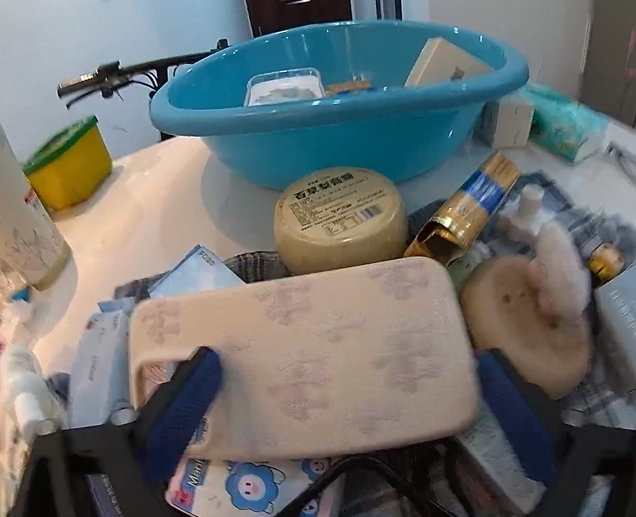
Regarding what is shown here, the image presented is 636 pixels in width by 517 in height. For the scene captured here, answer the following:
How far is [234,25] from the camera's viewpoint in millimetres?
2365

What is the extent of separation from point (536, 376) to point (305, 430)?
0.295ft

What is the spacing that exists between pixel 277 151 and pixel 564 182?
0.803ft

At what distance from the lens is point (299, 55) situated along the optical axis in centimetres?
36.2

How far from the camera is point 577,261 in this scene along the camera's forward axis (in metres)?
0.101

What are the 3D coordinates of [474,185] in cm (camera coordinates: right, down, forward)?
(7.5, -3.6, 13.8)

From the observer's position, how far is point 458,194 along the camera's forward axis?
13.5cm

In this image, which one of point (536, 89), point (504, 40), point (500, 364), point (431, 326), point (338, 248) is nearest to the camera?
point (500, 364)

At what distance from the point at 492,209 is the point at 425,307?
0.212ft

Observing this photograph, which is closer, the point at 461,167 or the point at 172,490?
the point at 172,490

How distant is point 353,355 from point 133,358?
0.096 meters

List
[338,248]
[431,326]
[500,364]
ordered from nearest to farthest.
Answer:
[500,364] → [431,326] → [338,248]

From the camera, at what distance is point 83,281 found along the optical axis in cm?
23.8

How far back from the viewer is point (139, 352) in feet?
0.396

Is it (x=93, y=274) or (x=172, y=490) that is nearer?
(x=172, y=490)

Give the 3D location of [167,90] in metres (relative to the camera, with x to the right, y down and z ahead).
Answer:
(-0.143, -0.154, 0.244)

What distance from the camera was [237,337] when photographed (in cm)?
11.6

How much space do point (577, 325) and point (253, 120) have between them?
0.191 meters

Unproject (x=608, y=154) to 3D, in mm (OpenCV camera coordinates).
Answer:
(324, -121, 235)

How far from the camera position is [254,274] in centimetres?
19.0

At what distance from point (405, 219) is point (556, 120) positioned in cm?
22.7

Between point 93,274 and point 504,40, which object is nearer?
point 93,274

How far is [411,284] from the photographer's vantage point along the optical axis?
0.379ft
